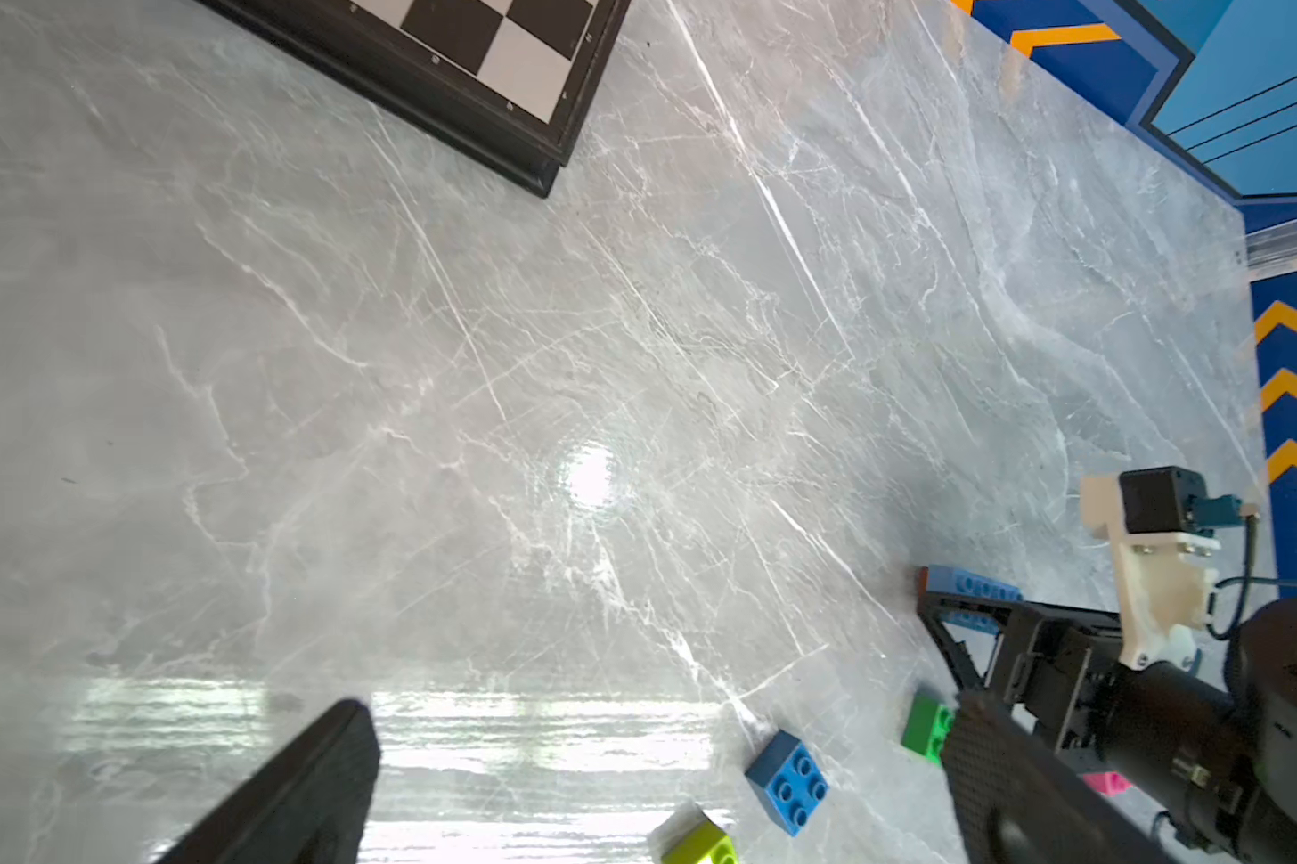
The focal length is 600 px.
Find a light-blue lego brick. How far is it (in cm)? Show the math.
Location: (787, 780)
Endpoints: (765, 806), (813, 758)
Span in the image = sqrt((813 - 765)**2 + (806 - 758)**2) = 68 px
Physical span ~ 3.5 cm
Distance from the camera = focal length * physical span / span in the image = 600 * 3.5 / 68 = 30.9 cm
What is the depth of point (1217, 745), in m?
0.252
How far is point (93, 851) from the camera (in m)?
0.211
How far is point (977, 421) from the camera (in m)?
0.455
